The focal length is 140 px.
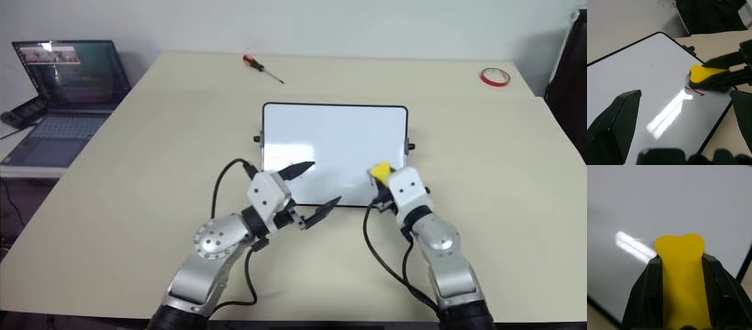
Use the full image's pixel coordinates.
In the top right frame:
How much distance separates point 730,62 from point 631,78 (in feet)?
0.528

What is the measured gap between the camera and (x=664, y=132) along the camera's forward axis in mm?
196

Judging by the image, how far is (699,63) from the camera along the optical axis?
0.298 meters

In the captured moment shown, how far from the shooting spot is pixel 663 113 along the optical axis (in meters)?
0.212

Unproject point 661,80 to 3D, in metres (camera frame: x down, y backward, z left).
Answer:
(-0.003, -0.244, 0.015)

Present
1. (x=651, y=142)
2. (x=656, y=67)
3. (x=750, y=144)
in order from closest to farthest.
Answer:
(x=750, y=144)
(x=651, y=142)
(x=656, y=67)

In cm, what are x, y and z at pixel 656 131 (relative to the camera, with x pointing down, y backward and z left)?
(7.1, -19.4, 1.8)

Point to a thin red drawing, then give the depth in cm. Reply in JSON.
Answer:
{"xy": [696, 91], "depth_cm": 24.9}

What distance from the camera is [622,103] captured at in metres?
0.073

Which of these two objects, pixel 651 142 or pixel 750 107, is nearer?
pixel 750 107

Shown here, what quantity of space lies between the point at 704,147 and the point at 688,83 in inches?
4.49

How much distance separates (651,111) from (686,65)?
128 millimetres

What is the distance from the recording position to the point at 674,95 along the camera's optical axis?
0.235 m

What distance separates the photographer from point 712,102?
24.2 centimetres

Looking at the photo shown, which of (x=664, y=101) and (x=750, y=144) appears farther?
(x=664, y=101)

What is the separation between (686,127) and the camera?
0.209 m

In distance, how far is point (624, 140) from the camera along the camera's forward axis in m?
0.072

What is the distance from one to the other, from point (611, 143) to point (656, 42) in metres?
0.261
